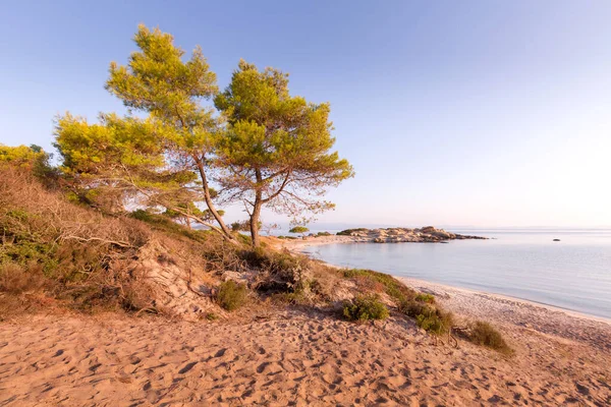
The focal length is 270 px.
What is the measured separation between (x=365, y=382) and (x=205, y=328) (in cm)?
376

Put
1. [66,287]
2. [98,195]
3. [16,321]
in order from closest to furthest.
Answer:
[16,321]
[66,287]
[98,195]

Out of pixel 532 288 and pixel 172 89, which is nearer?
pixel 172 89

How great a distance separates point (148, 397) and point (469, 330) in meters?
7.93

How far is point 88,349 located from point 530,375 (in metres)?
8.54

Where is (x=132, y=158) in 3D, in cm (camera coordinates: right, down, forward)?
(-710, -186, 1092)

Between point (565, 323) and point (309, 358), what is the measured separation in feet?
36.1

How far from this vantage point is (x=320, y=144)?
40.2ft

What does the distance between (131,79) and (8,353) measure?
10.8m

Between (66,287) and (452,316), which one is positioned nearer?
(66,287)

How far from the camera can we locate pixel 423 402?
395 centimetres

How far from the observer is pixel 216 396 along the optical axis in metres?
3.57

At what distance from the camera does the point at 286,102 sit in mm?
12617

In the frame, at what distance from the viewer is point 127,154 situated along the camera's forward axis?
10.9 metres

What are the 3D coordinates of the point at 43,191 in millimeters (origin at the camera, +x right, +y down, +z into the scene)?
(-9146, -408, 9266)

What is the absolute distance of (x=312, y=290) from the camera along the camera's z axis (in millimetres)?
8859

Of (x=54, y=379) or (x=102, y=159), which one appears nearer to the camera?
(x=54, y=379)

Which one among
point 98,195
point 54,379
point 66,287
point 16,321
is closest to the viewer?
point 54,379

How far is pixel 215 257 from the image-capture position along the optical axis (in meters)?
9.83

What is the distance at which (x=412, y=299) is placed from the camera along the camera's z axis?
9.34 m

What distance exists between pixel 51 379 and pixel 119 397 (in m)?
1.18

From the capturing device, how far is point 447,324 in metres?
7.39

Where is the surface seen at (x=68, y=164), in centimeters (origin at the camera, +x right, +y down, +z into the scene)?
(-1180, -195, 1324)
